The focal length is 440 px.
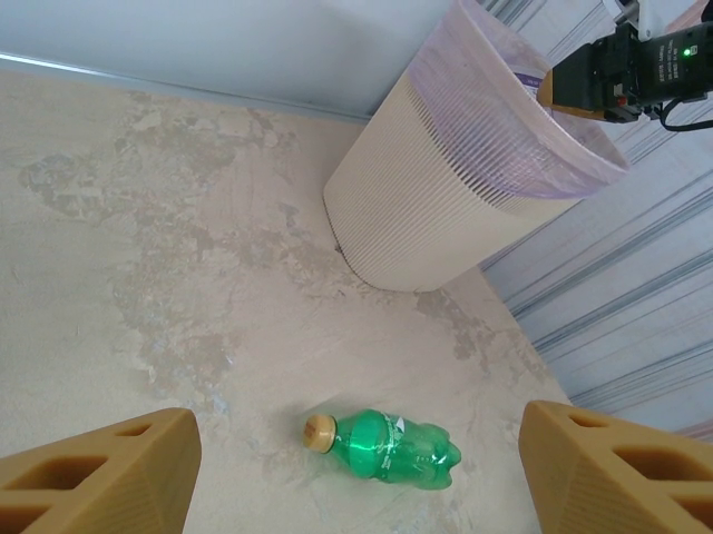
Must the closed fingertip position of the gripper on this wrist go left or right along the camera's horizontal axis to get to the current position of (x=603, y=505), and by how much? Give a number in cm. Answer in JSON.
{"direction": "right", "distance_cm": 3.7}

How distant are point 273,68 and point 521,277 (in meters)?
0.593

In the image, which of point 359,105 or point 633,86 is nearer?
point 633,86

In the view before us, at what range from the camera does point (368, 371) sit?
500 mm

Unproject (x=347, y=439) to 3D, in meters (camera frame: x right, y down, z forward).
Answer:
(-0.004, 0.154, 0.379)

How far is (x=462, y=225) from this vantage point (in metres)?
0.494

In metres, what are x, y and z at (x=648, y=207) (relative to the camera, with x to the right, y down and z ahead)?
(0.471, -0.090, 0.681)

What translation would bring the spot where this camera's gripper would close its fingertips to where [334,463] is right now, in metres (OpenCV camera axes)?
(-0.017, 0.154, 0.315)

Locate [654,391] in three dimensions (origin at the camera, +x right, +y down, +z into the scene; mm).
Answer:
(499, 209, 708)

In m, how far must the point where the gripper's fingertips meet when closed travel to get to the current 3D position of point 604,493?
0.047

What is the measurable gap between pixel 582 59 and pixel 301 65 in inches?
19.98

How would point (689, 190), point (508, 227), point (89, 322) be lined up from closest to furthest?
point (89, 322)
point (508, 227)
point (689, 190)

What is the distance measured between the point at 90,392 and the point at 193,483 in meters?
0.286

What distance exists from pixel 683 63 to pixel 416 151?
0.237 m

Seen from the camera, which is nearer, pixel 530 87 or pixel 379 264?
pixel 530 87

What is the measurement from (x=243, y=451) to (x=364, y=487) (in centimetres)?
12.7

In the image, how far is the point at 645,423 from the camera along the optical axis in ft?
2.367

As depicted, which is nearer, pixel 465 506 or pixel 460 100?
pixel 460 100

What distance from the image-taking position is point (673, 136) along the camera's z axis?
650 millimetres

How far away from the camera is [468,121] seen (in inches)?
16.41

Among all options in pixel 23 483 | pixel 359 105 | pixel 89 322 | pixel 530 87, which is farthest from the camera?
pixel 359 105

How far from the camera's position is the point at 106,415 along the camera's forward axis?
32.1 cm

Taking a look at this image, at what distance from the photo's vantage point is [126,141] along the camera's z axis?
48.0cm

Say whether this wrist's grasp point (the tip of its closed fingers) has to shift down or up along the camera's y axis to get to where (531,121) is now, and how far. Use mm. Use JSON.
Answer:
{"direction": "up", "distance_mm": 161}

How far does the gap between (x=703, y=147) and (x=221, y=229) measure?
690 millimetres

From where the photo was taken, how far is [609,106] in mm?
393

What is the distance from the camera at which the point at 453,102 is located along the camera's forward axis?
1.392ft
